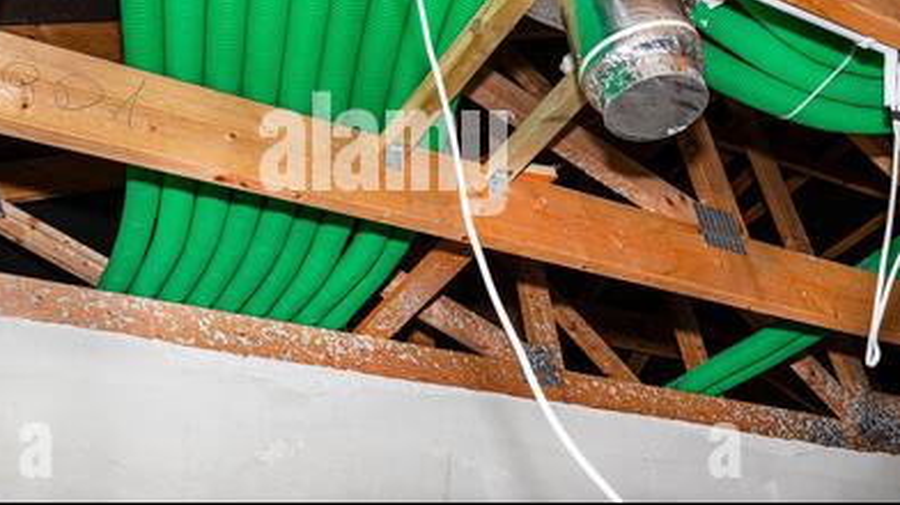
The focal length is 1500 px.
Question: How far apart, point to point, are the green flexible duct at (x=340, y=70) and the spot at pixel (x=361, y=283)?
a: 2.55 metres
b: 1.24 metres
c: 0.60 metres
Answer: c

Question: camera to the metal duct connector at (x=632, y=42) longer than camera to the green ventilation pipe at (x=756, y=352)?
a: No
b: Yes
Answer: a

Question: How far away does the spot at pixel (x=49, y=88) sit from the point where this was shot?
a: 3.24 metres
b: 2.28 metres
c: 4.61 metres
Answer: b

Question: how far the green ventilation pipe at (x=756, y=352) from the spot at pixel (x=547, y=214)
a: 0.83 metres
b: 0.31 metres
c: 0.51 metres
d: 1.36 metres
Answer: a

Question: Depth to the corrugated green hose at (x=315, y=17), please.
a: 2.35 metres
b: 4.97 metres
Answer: a

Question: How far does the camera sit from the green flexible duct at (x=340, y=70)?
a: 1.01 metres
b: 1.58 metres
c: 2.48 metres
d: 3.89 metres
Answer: c

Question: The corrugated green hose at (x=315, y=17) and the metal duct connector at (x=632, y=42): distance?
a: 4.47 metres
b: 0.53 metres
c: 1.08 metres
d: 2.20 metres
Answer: b

